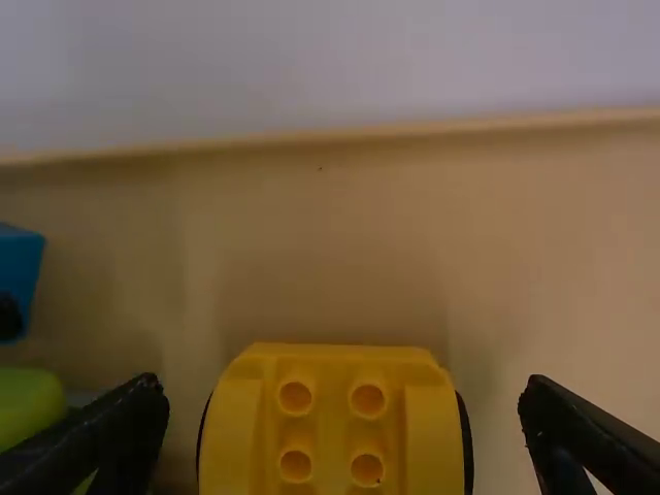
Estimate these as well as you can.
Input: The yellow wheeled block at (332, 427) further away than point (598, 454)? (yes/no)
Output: Yes.
